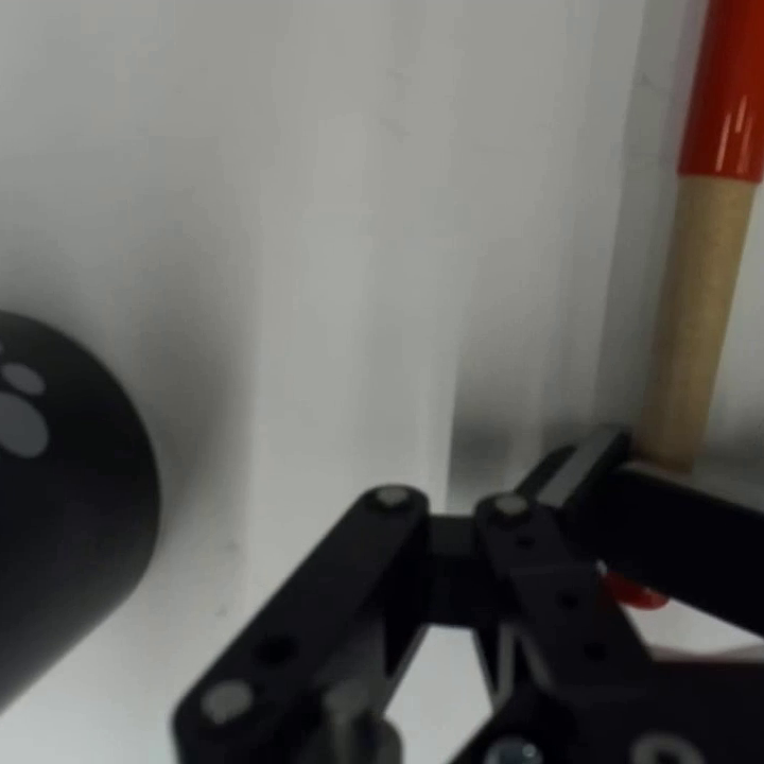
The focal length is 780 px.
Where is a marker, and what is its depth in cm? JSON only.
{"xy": [711, 223], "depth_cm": 14.2}
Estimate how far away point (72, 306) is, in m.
0.174
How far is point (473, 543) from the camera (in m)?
0.120
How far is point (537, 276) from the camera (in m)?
0.160
